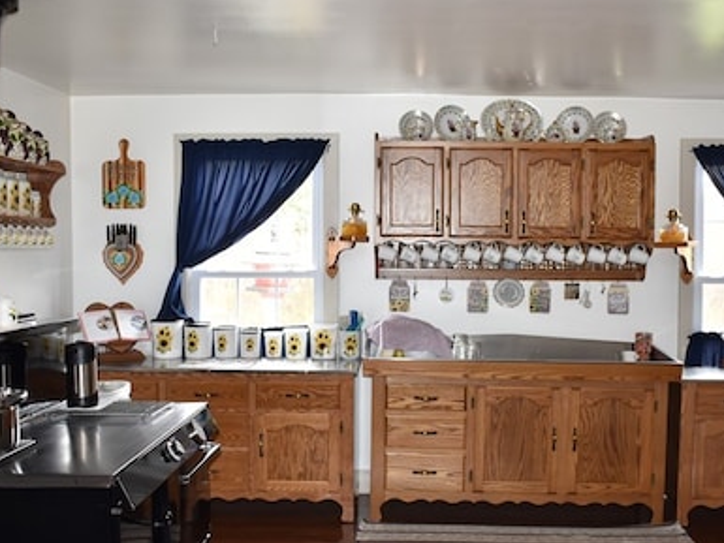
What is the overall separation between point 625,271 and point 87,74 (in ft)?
11.0

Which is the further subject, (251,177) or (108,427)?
(251,177)

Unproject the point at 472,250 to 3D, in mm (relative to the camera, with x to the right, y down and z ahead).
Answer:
(678, -126, 5165)

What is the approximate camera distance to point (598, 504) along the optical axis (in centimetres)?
487

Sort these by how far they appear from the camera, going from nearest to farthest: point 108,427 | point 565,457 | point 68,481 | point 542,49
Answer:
1. point 68,481
2. point 108,427
3. point 542,49
4. point 565,457

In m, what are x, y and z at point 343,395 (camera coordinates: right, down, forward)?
(-0.10, 0.70, 4.74)

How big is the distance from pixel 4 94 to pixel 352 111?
199 cm

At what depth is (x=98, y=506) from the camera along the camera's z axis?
249cm

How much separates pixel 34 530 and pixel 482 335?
3328 mm

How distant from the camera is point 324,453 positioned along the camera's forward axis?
474 centimetres

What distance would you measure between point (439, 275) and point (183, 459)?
8.57 ft

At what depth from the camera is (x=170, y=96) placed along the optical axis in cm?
537

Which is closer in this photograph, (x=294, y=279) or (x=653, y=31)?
(x=653, y=31)

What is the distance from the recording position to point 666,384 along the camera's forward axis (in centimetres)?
468

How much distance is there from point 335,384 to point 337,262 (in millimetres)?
901

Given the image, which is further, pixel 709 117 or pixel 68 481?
pixel 709 117

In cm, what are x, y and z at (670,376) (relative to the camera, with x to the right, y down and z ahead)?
(172, 59, 468)

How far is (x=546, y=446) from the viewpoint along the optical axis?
4.71m

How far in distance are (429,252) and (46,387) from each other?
2.50 m

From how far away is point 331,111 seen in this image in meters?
5.33

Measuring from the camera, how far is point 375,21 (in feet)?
11.5

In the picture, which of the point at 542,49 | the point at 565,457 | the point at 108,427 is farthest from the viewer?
the point at 565,457

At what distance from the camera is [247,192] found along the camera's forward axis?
530cm
